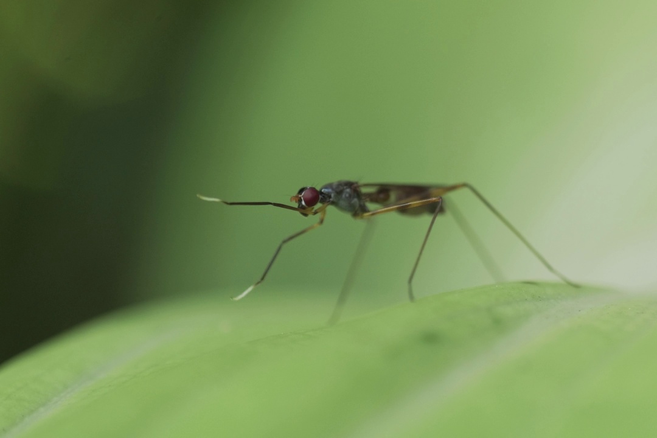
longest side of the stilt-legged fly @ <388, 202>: 0.017m
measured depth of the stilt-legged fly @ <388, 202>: 0.035m
